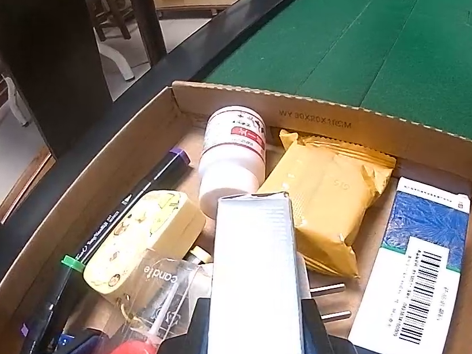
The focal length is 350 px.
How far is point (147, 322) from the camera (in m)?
0.126
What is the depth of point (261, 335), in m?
0.095
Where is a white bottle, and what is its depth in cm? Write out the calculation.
Pixel: (232, 160)
Edge pixels: (198, 162), (265, 162)
Apparent size = 265 − 198 = 67 px
Real size ≈ 3.4 cm
Depth = focal length × real size ÷ apparent size = 350 × 3.4 ÷ 67 = 17.8 cm
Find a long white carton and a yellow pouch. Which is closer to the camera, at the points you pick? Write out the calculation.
Long white carton: pixel (254, 309), depth ≈ 10.0 cm
Yellow pouch: pixel (328, 194), depth ≈ 15.6 cm
Compare the depths: 10.0 < 15.6
Closer: long white carton
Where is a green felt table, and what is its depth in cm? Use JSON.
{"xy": [458, 62], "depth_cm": 24.4}
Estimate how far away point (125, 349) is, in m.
0.120
